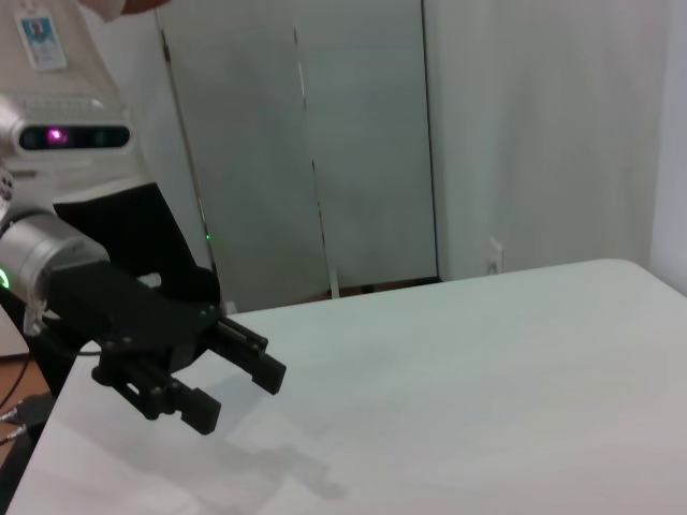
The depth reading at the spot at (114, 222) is 1.37 m.
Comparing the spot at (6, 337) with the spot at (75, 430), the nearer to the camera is the spot at (75, 430).
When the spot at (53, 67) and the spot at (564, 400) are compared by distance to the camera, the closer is the spot at (564, 400).
